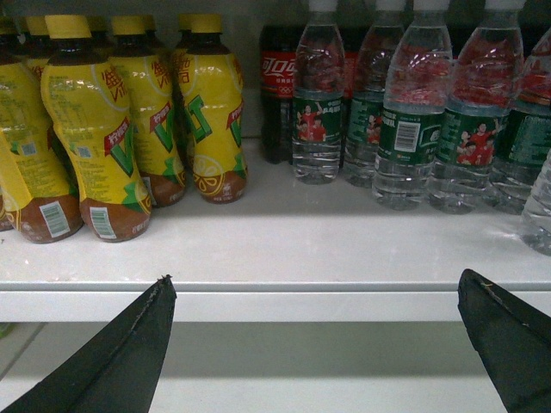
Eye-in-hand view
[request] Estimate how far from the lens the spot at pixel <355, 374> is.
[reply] Around 499 mm.
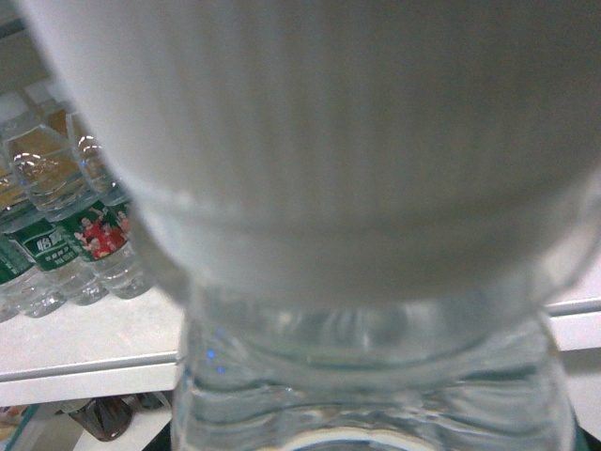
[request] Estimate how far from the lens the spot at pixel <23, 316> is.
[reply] Around 465 mm.
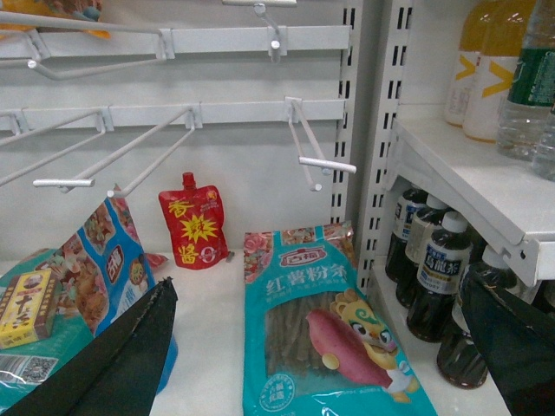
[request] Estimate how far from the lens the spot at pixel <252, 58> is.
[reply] Around 498 mm.
